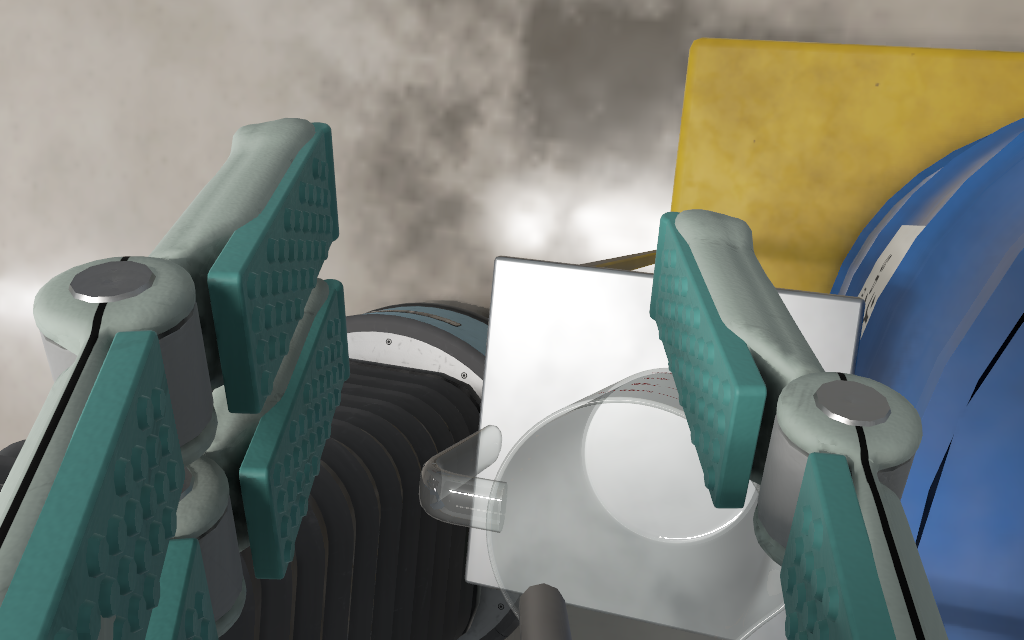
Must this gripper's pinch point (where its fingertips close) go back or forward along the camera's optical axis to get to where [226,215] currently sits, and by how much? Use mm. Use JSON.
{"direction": "back", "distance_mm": 27}

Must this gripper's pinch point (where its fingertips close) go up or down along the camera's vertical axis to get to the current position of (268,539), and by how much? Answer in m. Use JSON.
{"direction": "down", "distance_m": 0.027}

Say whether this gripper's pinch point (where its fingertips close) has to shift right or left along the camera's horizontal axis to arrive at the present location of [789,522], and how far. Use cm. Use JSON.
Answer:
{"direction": "right", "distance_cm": 3.2}

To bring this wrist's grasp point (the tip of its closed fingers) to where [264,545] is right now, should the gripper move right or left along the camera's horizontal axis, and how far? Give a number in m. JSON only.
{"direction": "left", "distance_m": 0.028}

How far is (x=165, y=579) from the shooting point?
0.094m

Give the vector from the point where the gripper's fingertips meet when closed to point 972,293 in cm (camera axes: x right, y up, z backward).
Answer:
(20.2, 1.1, -27.1)

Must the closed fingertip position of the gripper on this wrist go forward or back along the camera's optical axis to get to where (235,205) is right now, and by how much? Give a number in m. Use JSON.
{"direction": "back", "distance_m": 0.025}

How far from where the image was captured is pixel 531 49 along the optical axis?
138.1 centimetres

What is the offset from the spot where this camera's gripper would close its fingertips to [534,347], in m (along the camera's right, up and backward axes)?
(0.015, -0.016, -0.403)

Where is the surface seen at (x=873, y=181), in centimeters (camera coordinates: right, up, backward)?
(44.7, 17.1, -115.0)

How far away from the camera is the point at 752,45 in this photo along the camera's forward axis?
117.8cm

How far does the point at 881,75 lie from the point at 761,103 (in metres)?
0.144

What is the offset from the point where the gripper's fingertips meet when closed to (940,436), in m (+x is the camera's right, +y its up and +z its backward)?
(0.157, -0.043, -0.204)

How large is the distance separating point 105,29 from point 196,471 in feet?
5.603

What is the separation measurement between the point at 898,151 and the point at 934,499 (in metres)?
0.902

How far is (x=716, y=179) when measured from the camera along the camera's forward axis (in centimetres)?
120.5

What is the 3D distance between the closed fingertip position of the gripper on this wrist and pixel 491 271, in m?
1.304

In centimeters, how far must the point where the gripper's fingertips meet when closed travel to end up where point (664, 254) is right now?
2.7

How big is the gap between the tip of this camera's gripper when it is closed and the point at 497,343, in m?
0.410

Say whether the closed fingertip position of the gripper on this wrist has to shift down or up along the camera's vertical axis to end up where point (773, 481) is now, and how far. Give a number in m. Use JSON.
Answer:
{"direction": "down", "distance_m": 0.018}
